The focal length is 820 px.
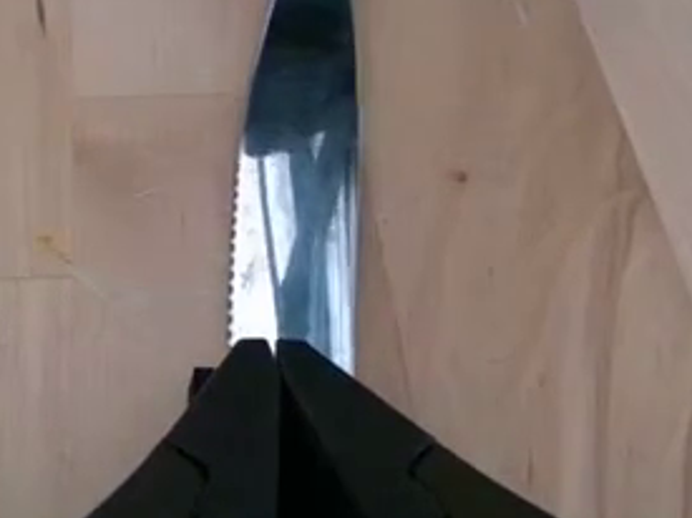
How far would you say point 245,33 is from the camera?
144 millimetres

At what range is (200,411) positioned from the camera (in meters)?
0.08

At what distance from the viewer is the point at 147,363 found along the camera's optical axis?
0.12 meters

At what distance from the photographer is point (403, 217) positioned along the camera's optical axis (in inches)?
5.29

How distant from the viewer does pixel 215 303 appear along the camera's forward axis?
12.4 cm

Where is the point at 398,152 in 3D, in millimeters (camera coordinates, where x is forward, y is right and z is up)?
(139, 8, 18)

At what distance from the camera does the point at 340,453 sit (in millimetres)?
74

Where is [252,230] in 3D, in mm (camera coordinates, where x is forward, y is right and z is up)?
(127, -15, 5)

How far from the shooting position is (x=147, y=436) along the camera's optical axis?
114 millimetres

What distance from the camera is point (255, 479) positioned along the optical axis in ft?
0.23

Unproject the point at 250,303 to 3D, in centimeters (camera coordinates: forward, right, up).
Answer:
(12.2, -1.5, -0.7)

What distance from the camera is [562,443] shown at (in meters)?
0.12
